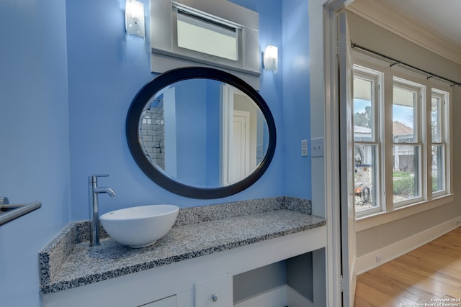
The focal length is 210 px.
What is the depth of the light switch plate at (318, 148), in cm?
142.1
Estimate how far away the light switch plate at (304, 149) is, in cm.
153.5
